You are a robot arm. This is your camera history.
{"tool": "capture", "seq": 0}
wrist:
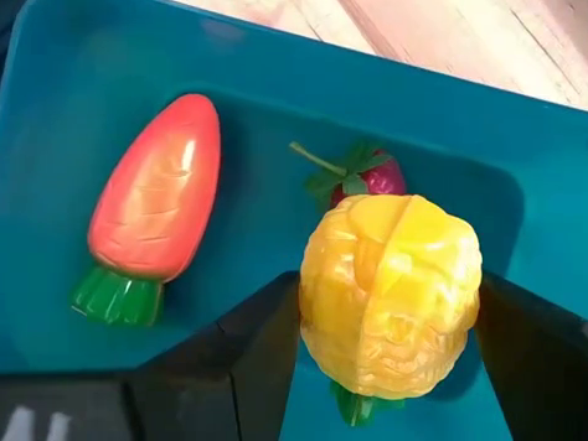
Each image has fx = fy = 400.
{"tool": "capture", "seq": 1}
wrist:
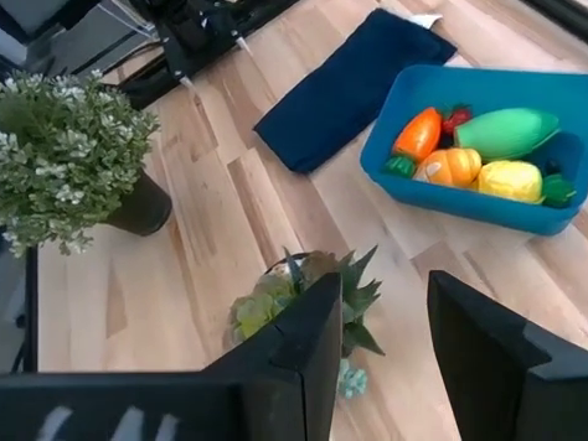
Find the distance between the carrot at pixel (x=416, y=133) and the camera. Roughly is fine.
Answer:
40 centimetres
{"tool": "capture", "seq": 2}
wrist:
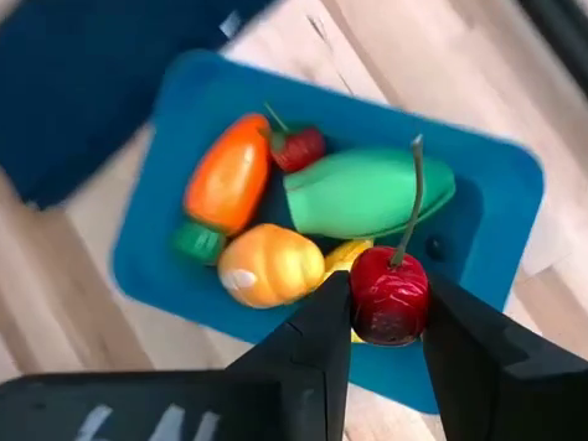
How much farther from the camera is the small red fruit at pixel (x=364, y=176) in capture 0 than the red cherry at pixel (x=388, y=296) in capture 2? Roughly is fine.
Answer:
5 centimetres
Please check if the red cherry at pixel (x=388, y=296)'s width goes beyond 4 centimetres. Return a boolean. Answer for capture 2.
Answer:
false
